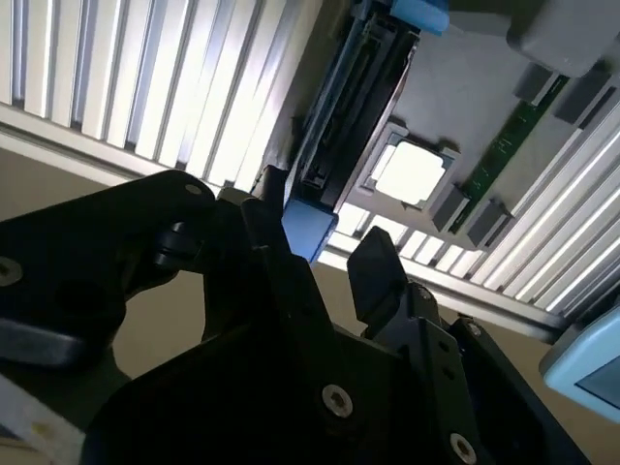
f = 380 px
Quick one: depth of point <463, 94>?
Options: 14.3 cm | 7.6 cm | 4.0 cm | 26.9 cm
26.9 cm
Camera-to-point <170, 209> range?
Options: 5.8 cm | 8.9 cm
8.9 cm
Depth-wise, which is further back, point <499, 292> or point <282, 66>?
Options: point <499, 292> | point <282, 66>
point <499, 292>
